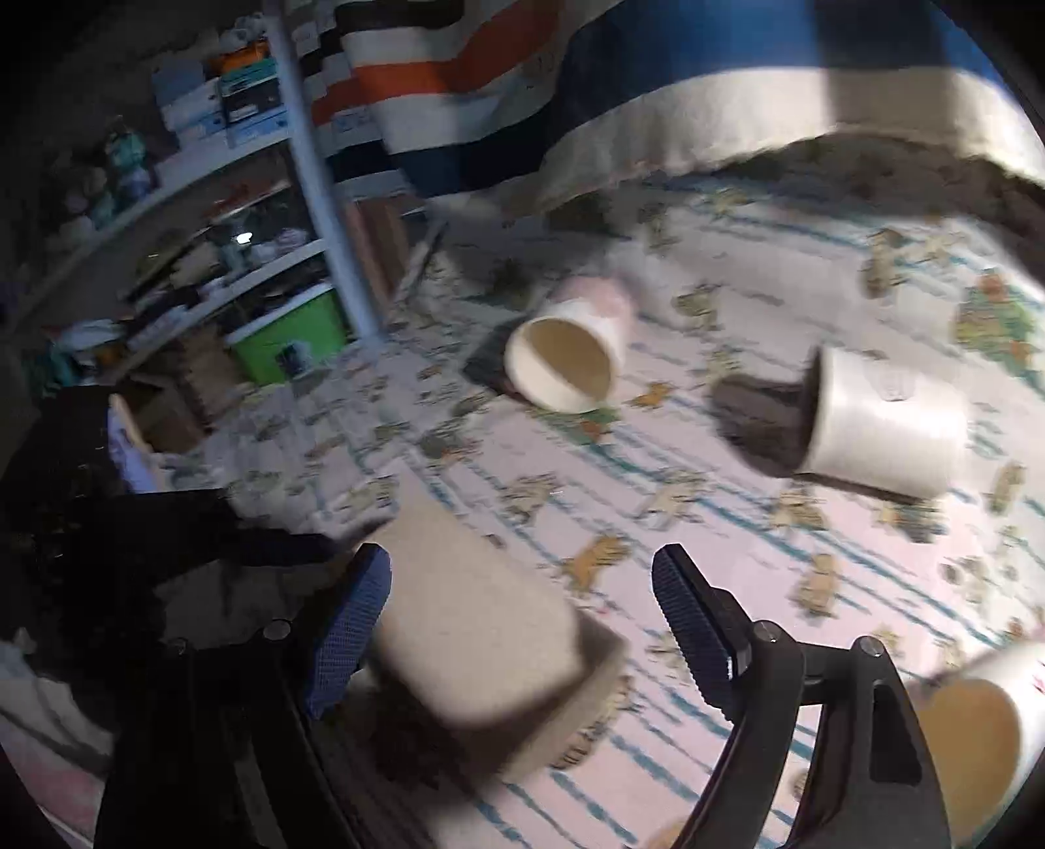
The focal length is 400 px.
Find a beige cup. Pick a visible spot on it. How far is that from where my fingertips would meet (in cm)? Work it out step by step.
Where the fingertips would meet: pixel (526, 551), depth ≈ 12.9 cm
Beige cup: pixel (563, 358), depth ≈ 31.7 cm
Ahead = object depth − fingertip depth = 31.7 − 12.9 = 18.8 cm
Right of the fingertips ≈ 3.2 cm
Down from the fingertips ≈ -10.3 cm
Total distance = √(ahead² + right² + down²) = √(18.8² + 3.2² + (-10.3)²) = 21.7 cm
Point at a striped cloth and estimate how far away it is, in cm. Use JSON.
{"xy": [509, 107], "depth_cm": 29.1}
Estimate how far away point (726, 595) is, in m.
0.085
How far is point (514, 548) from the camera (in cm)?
22.2
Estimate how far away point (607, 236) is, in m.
0.343
